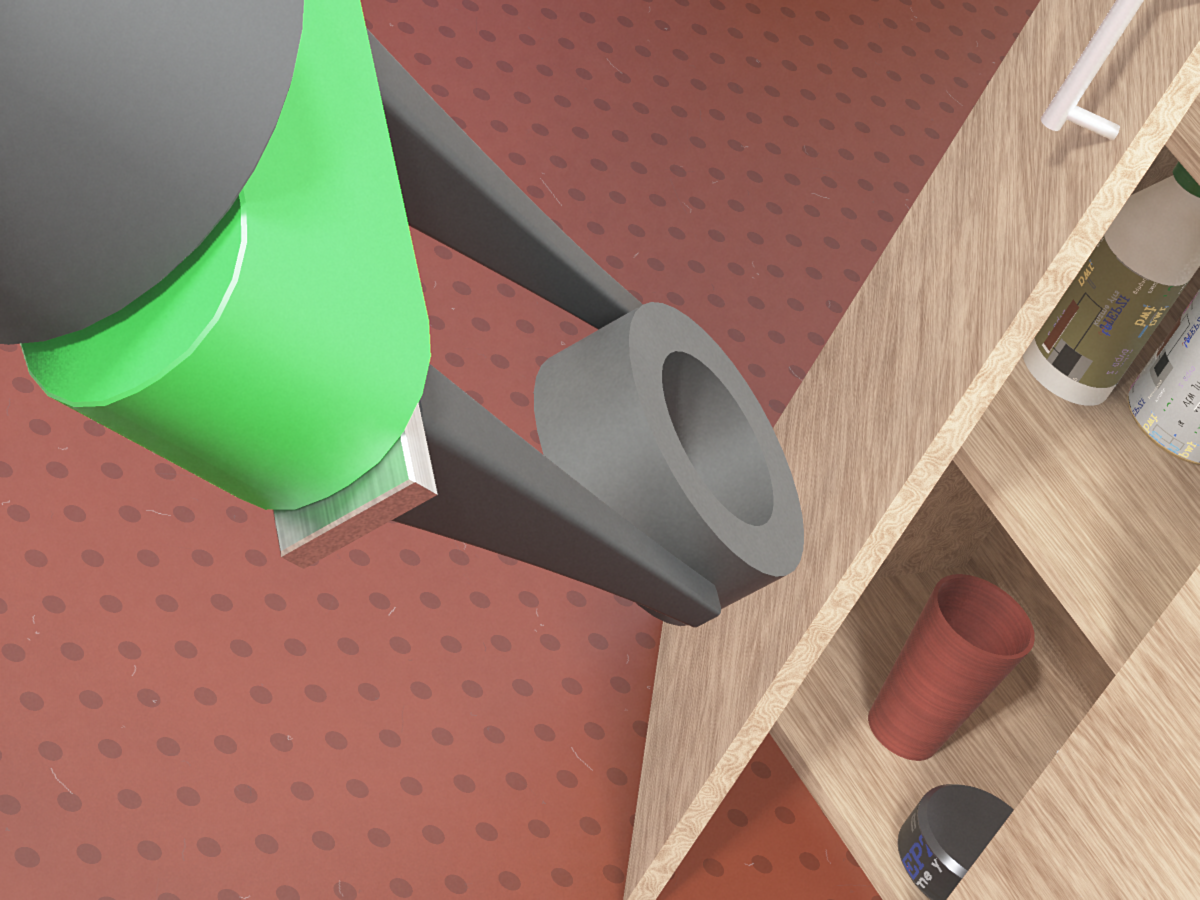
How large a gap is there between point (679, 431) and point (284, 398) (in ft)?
0.479

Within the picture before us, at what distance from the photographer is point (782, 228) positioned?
255.6cm

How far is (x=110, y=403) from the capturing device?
0.434 meters

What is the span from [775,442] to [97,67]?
0.199m

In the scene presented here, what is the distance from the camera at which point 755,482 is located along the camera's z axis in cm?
57.2

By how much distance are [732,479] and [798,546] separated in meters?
0.017

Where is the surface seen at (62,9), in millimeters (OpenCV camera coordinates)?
(-63, -52, 401)

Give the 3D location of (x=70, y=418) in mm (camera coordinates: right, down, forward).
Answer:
(-320, -19, 2063)

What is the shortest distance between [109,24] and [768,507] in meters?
0.191

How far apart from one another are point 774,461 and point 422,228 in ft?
0.256

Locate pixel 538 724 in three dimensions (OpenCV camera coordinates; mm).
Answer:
(-37, 164, 2043)

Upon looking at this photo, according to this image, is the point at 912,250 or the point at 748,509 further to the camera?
the point at 912,250

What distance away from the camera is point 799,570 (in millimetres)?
1883

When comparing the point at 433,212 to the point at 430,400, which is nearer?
the point at 430,400

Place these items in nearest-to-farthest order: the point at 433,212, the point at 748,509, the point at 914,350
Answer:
the point at 433,212 < the point at 748,509 < the point at 914,350

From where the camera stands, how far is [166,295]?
17.11 inches

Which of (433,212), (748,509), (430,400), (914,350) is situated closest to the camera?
(430,400)

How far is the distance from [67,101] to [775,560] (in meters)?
0.184

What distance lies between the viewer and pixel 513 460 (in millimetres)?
490

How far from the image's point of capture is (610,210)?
8.122 feet

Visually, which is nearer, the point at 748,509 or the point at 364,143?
the point at 364,143

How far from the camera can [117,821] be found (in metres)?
1.844

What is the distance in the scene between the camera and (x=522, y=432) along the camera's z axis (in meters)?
2.242
